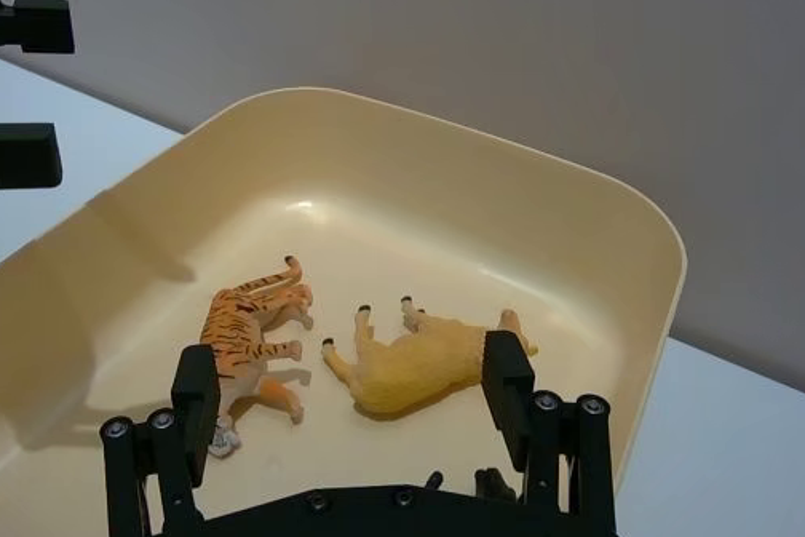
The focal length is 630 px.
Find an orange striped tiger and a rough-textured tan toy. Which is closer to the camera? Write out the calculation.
Orange striped tiger: pixel (253, 307), depth: about 33.0 cm
Rough-textured tan toy: pixel (398, 374), depth: about 28.8 cm
Comparison: 28.8 < 33.0
Closer to the camera: rough-textured tan toy
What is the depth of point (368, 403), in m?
0.292
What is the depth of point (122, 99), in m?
0.509
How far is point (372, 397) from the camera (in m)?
0.290
